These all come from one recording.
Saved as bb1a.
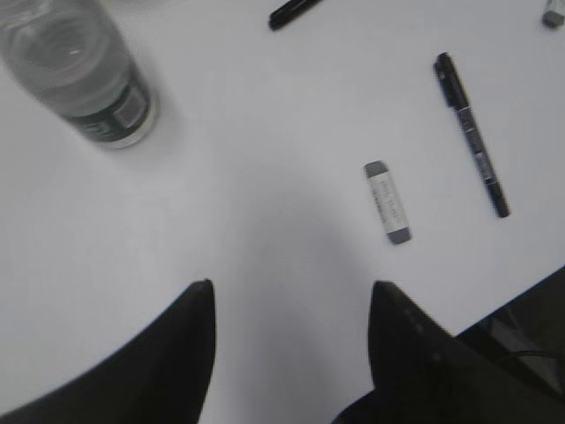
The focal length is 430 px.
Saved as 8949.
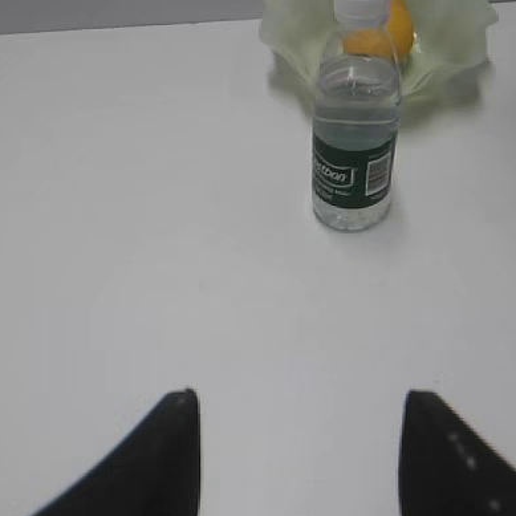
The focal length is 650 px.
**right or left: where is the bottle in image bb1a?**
left

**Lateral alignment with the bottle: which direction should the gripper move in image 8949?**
right

